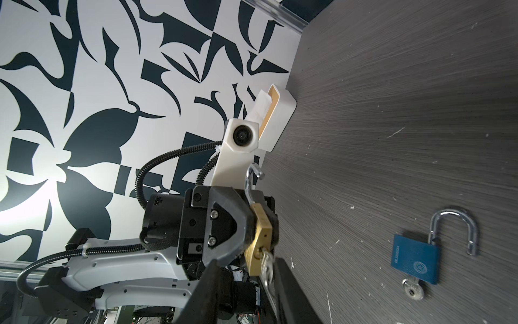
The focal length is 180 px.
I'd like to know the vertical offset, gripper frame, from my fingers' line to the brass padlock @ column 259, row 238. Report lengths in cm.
0.3 centimeters up
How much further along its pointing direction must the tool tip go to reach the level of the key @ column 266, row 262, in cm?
about 0.6 centimeters
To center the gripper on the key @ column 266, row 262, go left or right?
right
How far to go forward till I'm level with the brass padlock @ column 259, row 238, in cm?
about 1.5 centimeters
